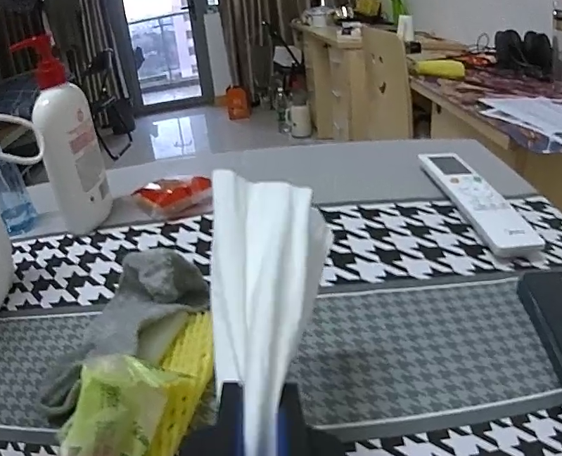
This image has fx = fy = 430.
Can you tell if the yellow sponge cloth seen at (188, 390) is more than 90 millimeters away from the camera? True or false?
True
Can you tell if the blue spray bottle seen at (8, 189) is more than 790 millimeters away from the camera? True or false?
False
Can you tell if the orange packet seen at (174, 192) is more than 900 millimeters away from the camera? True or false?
False
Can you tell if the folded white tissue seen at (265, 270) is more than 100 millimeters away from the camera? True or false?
True
